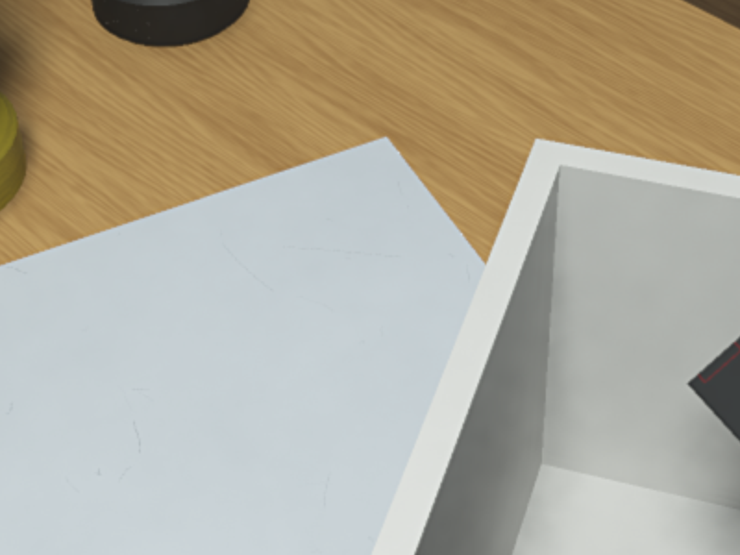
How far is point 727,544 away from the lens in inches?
26.91

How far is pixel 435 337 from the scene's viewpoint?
77.4cm

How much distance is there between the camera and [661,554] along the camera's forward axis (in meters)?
0.68

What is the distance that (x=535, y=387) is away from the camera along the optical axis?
0.65 meters

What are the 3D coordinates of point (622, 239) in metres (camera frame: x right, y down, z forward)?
(0.092, -0.014, 0.614)

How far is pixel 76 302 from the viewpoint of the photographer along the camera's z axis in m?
0.80

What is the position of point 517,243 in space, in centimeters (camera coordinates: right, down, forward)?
(5.0, -1.2, 57.1)

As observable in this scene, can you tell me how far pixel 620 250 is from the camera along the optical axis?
61.8 centimetres

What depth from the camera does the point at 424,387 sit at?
0.75 m

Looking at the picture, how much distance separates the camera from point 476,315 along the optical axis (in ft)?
1.79

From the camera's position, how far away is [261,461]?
72.5 cm
